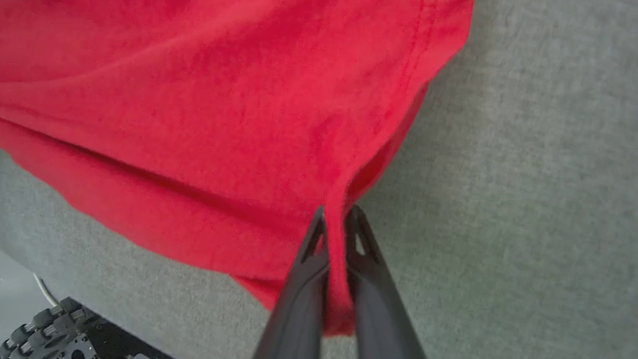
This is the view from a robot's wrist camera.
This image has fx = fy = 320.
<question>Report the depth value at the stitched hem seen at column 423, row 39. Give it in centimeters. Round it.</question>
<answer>That's 11cm.</answer>
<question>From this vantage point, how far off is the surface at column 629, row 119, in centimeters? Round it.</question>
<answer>Maybe 10cm.</answer>
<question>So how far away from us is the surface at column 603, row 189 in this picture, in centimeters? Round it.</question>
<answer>10cm.</answer>
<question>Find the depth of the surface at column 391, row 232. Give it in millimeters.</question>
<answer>I'd estimate 123mm.</answer>
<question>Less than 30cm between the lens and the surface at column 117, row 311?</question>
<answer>yep</answer>
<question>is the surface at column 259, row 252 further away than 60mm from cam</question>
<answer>yep</answer>
